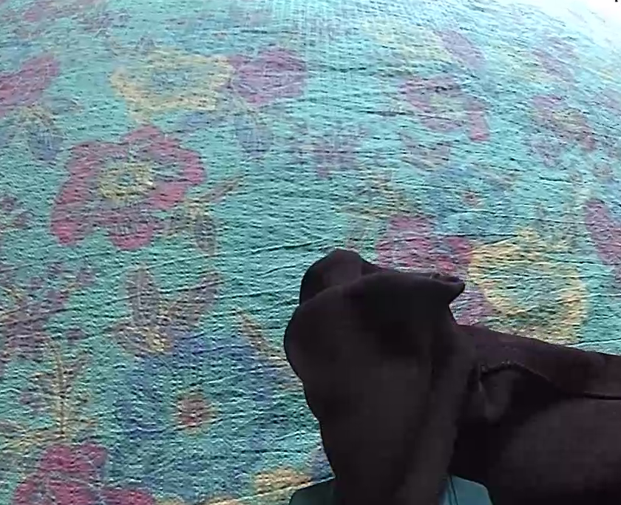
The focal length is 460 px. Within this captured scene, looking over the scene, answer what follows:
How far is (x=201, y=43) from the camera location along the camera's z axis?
0.909ft

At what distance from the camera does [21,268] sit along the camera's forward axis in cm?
16.1

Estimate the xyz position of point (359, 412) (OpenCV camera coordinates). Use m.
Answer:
(0.010, 0.034, 0.093)

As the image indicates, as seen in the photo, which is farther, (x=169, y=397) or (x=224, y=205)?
(x=224, y=205)

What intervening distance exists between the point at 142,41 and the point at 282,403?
0.255 m

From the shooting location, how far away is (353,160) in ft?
0.752

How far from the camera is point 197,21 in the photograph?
29.7 centimetres

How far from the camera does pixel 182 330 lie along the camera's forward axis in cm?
15.8

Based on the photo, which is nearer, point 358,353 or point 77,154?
point 358,353

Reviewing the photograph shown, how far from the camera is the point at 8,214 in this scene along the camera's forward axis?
17.6 cm

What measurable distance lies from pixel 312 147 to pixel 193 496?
17.0 centimetres

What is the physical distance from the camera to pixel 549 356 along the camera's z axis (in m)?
0.147

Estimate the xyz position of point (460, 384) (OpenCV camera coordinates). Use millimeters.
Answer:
(37, 32, 105)

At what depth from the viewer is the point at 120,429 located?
133 millimetres

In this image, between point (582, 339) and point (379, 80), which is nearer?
point (582, 339)

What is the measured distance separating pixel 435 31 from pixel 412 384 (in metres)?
0.362

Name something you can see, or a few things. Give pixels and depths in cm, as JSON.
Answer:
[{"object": "flowered bedspread", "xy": [235, 131], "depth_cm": 22.7}, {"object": "flowered bed cover", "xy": [161, 168], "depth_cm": 20.4}]

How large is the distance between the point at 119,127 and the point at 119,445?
0.158 m
